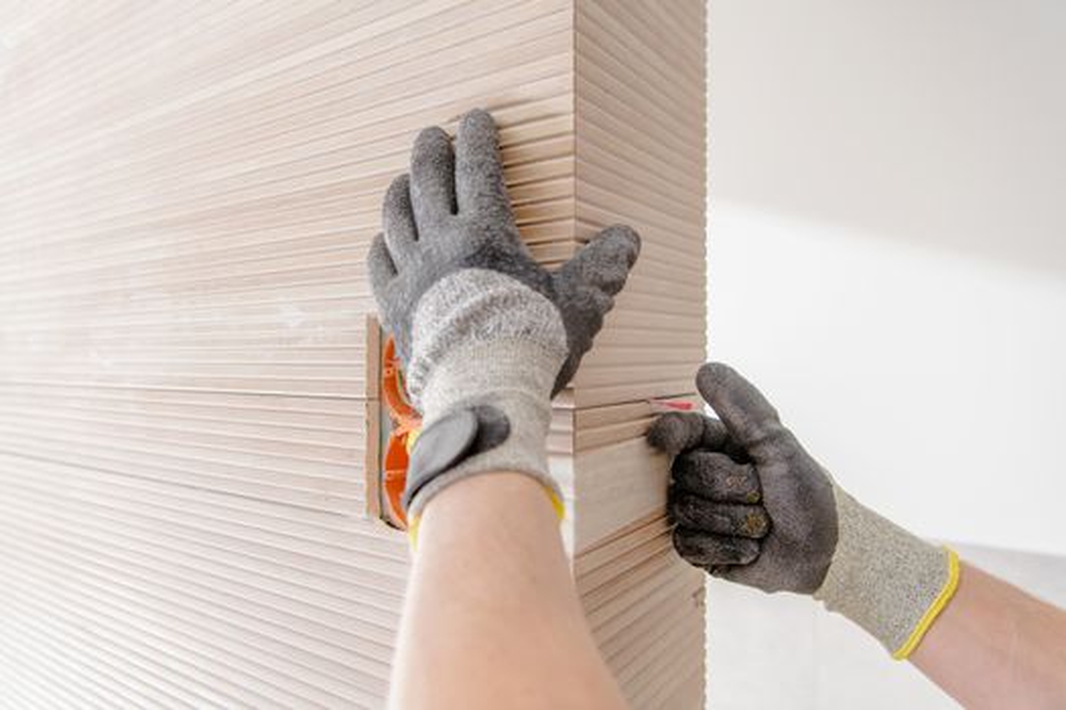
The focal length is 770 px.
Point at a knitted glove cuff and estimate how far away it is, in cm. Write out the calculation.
Position in the image: (484, 378)
Opposite edges: (472, 475), (494, 272)
Apparent size = sqrt((494 - 472)^2 + (475 - 272)^2) = 204 px
Real size ≈ 12.9 cm
Distance from the camera = focal length * real size / apparent size = 770 * 12.9 / 204 = 48.7 cm
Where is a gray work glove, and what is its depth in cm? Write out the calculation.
Position in the image: (482, 313)
Opposite edges: (465, 118), (498, 467)
Apparent size = sqrt((498 - 465)^2 + (467 - 118)^2) = 351 px
Real size ≈ 22.9 cm
Distance from the camera = focal length * real size / apparent size = 770 * 22.9 / 351 = 50.2 cm
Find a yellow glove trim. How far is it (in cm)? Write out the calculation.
Position in the image: (551, 498)
Opposite edges: (409, 532), (565, 504)
Apparent size = sqrt((565 - 409)^2 + (532 - 504)^2) = 158 px
Real size ≈ 9.3 cm
Distance from the camera = focal length * real size / apparent size = 770 * 9.3 / 158 = 45.3 cm
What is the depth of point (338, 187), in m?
0.638
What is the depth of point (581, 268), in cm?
51.3
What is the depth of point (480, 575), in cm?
38.1
